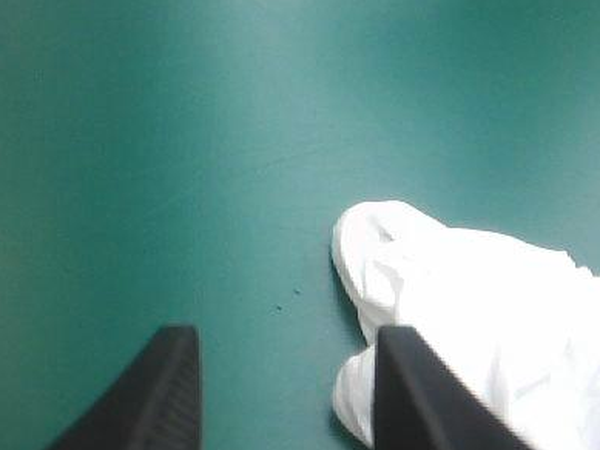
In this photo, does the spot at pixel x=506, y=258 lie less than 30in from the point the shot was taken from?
Yes.
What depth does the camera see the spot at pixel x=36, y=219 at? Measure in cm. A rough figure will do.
Roughly 43cm.
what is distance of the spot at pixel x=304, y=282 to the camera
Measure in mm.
Roughly 407mm.
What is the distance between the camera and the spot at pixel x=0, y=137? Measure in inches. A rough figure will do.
Roughly 18in.
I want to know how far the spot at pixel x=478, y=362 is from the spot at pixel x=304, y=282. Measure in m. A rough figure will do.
Roughly 0.10m.
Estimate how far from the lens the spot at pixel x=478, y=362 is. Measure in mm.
Roughly 372mm.
